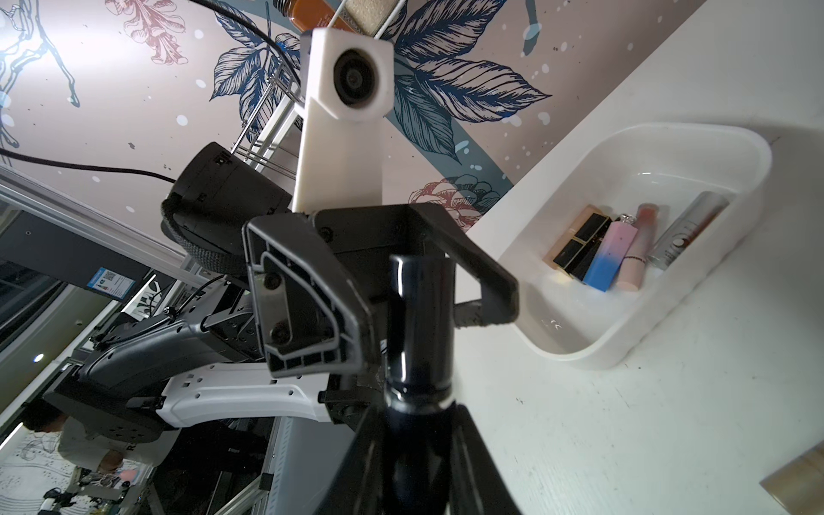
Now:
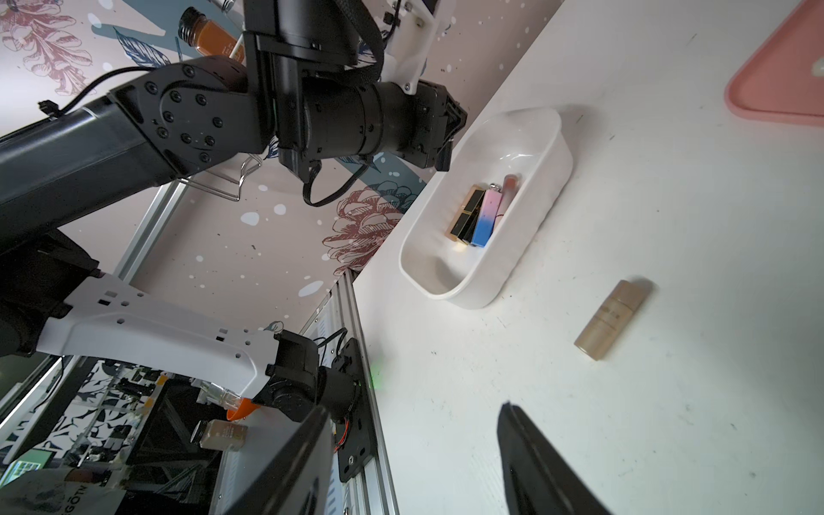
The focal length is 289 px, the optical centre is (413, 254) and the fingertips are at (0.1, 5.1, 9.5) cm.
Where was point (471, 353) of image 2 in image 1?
[574, 422]
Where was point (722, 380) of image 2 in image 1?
out of view
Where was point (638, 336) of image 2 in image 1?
out of view
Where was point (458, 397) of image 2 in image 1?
[554, 470]
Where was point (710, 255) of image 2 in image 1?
out of view
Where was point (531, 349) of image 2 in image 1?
[671, 453]
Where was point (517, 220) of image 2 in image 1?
[673, 283]
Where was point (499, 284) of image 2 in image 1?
[626, 349]
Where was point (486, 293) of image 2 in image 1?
[607, 358]
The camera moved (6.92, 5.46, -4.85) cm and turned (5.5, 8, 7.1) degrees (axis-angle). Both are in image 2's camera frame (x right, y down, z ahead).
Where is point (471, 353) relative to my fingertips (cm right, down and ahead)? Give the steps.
Match in image 1: (574, 422)
Lens distortion: small
Corrected for the turn = (574, 422) rotated by (-5.5, -8, -7.1) degrees = (552, 428)
Disparity in x = 552 - 471 = 81 px
Pixels from centre = 552 - 413 = 139 px
Depth = (focal length * move right - pixels from centre * move ahead) / disparity = (289 * 6.92 - 139 * (-4.85)) / 81 = (1999.88 - (-674.15)) / 81 = 2674.03 / 81 = 33.0 cm
Right of the camera ~ 6.6 cm
Down from the camera ~ 10.5 cm
Offset = (right, down, depth) - fingertips = (6.6, 10.5, 33.0) - (0.1, 5.1, 9.5) = (6.5, 5.4, 23.5) cm
Between the fingers? no
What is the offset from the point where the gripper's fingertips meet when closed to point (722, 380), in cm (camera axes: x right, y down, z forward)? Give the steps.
Match in image 1: out of view, so can't triangulate
Depth ~ 18.4 cm
Right of the camera ~ 19.7 cm
Down from the camera ~ 7.5 cm
Offset = (right, down, depth) - fingertips = (19.7, 7.5, 18.4) - (0.1, 5.1, 9.5) = (19.6, 2.4, 8.9) cm
Between the fingers? no
